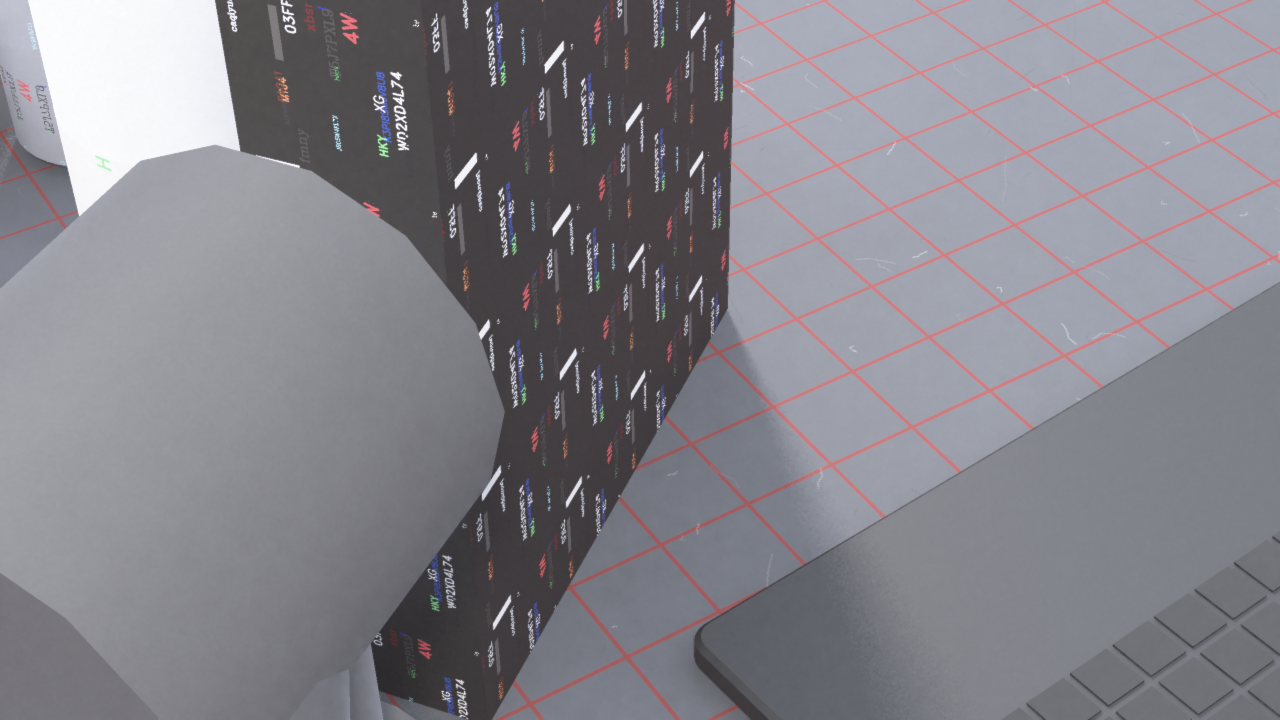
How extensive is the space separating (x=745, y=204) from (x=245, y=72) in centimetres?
36.5

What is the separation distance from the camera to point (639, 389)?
710 millimetres

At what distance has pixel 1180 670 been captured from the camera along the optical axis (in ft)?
2.110

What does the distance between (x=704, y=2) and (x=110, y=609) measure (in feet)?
1.363

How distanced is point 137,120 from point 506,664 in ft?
0.655

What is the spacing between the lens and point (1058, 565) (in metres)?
0.678

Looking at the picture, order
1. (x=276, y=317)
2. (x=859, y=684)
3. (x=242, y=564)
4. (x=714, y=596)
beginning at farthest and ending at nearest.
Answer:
(x=714, y=596) > (x=859, y=684) > (x=276, y=317) > (x=242, y=564)

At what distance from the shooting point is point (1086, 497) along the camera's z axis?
70.1cm

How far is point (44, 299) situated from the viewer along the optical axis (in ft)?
1.099

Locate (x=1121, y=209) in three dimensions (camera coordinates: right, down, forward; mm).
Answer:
(194, -61, 840)

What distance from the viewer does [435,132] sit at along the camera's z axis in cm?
49.8

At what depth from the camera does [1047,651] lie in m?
0.651

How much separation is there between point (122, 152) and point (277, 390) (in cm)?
29.7

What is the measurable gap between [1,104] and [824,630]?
1.512 ft

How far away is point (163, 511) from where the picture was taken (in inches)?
12.18

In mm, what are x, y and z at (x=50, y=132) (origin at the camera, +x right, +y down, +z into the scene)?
(-241, -93, 850)

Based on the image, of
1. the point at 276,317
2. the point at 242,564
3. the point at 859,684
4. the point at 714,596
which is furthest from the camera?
the point at 714,596

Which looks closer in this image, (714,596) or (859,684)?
(859,684)

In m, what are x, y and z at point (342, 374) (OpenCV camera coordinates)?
(-0.049, 0.002, 0.340)

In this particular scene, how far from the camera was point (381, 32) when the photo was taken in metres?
0.483

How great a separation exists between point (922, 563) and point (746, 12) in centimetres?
35.8

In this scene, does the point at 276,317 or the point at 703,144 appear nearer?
the point at 276,317
